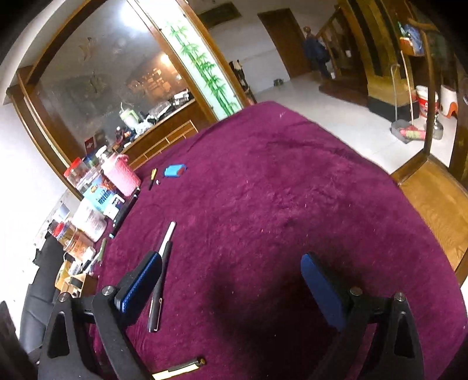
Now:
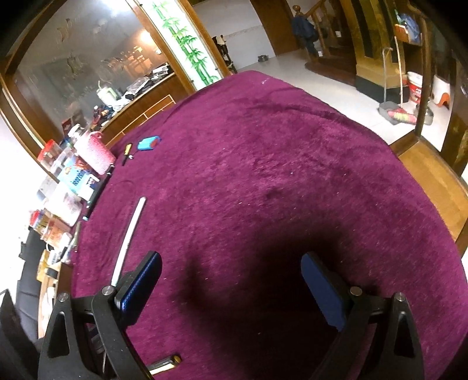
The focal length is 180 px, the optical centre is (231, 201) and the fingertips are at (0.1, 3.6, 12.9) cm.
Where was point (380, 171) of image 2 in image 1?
[379, 201]
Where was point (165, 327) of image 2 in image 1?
[192, 333]
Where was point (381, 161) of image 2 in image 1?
[381, 192]
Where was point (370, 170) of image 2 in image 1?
[370, 201]
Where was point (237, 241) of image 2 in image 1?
[259, 262]
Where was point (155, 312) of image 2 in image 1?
[184, 321]
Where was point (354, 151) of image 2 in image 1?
[358, 184]
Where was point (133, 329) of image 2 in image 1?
[161, 336]
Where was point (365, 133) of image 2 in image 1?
[369, 167]
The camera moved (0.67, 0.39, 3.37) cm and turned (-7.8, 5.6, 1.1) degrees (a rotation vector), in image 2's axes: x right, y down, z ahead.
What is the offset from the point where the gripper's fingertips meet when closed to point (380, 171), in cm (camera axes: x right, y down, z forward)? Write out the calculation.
Match in image 1: (379, 201)
Lens distortion: large, but it has little effect on this depth
Corrected for the turn = (379, 201) rotated by (7.8, -5.6, -1.1) degrees = (353, 175)
Disparity in x = 353 - 380 = -27 px
Pixels from centre = 353 - 231 = 122 px
Depth = (focal length × move right - pixels from centre × move ahead) / disparity = (180 × 0.67 - 122 × 3.37) / (-27) = (120.6 - 411.14) / (-27) = -290.54 / (-27) = 10.8 cm
Right of the camera ≈ 12.2 cm
Down from the camera ≈ -2.4 cm
Offset = (right, down, depth) - fingertips = (12.2, -2.4, 10.8) - (0.1, 3.6, 12.9) = (12.1, -6.0, -2.1) cm
Between the fingers? no
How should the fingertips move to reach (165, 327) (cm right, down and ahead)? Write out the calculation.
Match in image 1: (192, 333)
Lens distortion: too large to triangulate
Estimated depth ≈ 12.3 cm
Right of the camera ≈ -5.8 cm
Down from the camera ≈ 11.1 cm
Offset = (right, down, depth) - fingertips = (-5.8, 11.1, 12.3) - (0.1, 3.6, 12.9) = (-5.9, 7.5, -0.6) cm
Between the fingers? no
